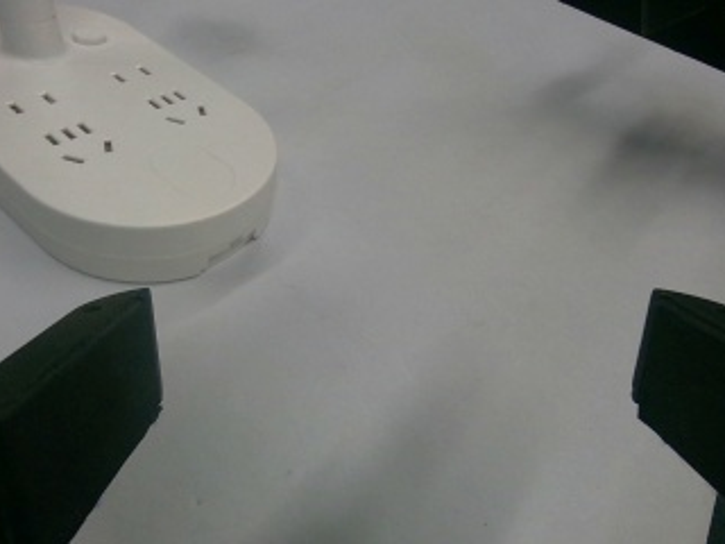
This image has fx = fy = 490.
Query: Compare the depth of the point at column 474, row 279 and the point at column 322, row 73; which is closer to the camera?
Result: the point at column 474, row 279
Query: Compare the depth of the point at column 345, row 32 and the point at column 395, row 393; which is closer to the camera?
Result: the point at column 395, row 393
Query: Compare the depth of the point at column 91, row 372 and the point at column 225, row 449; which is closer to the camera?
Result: the point at column 91, row 372
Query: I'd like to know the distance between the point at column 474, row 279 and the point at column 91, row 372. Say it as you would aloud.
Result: one hundred seventy-seven millimetres
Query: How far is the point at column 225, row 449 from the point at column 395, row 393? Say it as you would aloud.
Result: sixty millimetres
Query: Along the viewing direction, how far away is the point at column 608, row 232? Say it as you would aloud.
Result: two hundred sixty-seven millimetres
